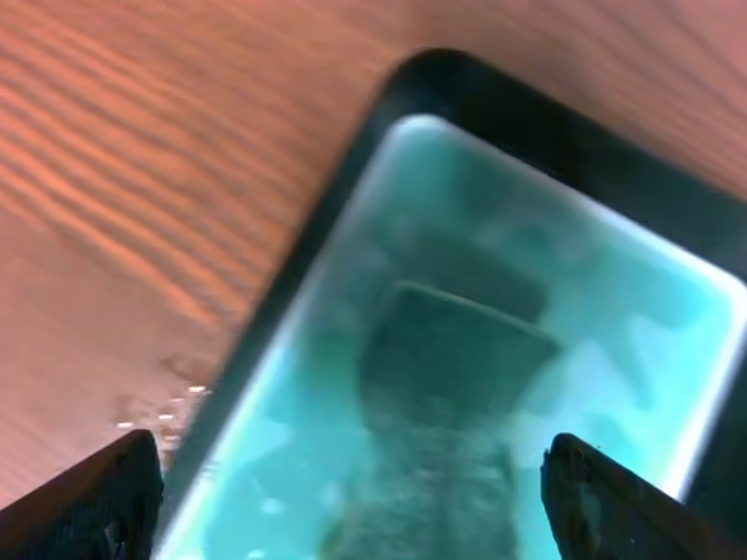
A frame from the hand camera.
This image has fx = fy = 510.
Prompt: if the hand moves 77 mm straight ahead, does it still fall short of the dark tray at (444, 84)
Response: Yes.

Prompt: Check whether the dark tray at (444, 84) lies right of the TCP.
Response: Yes.

